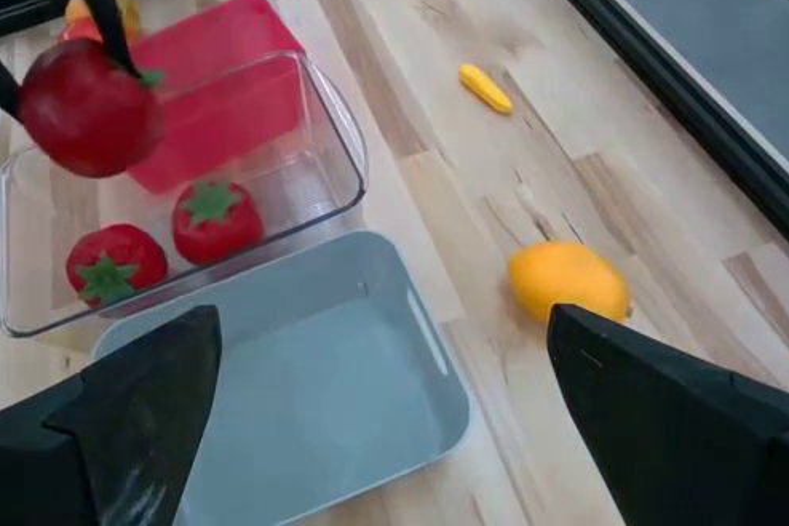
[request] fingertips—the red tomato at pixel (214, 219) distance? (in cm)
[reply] 26.6
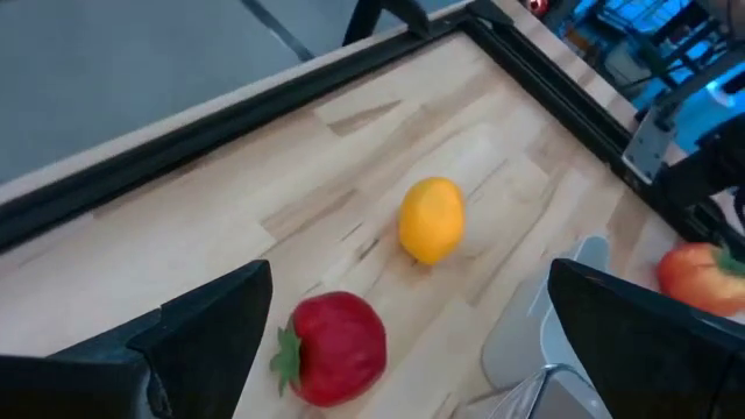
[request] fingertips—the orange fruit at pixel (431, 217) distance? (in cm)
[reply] 19.3
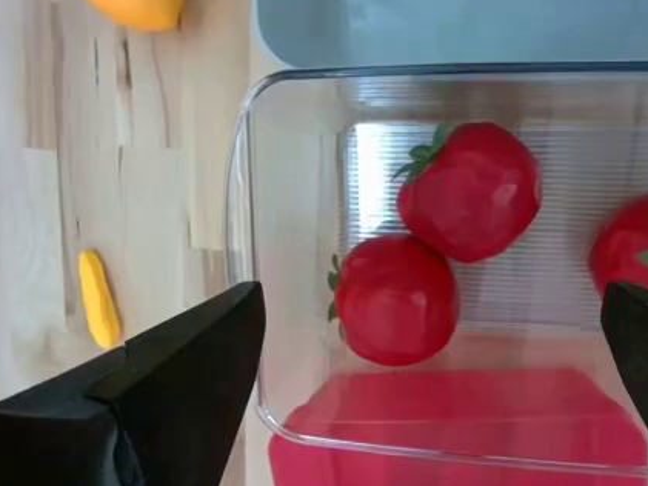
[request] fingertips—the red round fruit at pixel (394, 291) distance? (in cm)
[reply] 12.6
